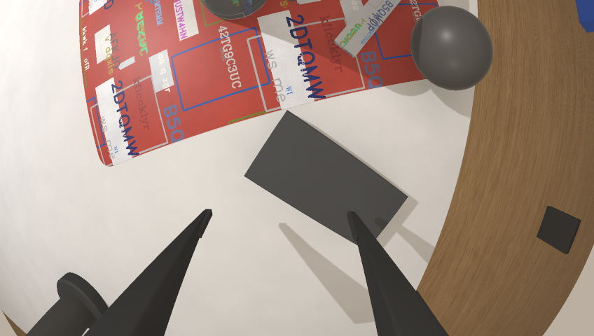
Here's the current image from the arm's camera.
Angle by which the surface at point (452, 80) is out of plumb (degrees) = 21
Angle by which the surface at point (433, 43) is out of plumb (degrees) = 28
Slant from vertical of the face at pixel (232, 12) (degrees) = 0
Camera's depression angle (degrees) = 78
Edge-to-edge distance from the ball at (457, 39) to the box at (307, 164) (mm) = 77
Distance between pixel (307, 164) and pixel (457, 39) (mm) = 126
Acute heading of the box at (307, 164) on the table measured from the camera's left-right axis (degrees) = 34
